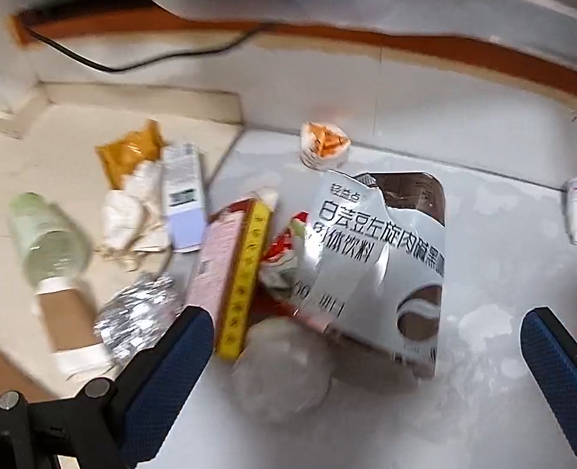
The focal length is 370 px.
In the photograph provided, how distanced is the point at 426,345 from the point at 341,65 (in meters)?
0.24

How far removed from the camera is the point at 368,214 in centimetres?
21.7

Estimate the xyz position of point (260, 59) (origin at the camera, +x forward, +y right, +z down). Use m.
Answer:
(0.331, -0.033, -0.167)

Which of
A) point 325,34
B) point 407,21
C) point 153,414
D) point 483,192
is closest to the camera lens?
point 153,414

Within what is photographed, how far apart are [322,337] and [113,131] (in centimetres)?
38.2

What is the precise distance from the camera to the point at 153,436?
0.08 metres

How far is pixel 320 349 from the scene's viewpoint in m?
0.24

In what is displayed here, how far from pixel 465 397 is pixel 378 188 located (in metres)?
0.17

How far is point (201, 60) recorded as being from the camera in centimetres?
35.5

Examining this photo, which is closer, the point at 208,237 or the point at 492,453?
the point at 492,453

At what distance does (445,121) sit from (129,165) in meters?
0.31

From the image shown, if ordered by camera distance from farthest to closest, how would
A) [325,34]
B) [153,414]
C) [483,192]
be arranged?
[483,192], [325,34], [153,414]

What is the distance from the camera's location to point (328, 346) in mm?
245

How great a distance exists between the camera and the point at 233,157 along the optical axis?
1.274ft

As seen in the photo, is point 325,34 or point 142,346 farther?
point 325,34

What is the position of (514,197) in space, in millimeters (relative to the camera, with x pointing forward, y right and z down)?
(321, 225, -34)

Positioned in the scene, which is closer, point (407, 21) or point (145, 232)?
point (407, 21)

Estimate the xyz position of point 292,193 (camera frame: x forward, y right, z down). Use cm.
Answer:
(35.4, 0.4, -3.9)

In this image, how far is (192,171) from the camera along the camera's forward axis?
1.095ft

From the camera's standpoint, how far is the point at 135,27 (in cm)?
33.7

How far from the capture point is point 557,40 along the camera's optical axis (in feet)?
0.56

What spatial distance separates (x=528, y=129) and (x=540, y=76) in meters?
0.06

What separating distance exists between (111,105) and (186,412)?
41.1cm
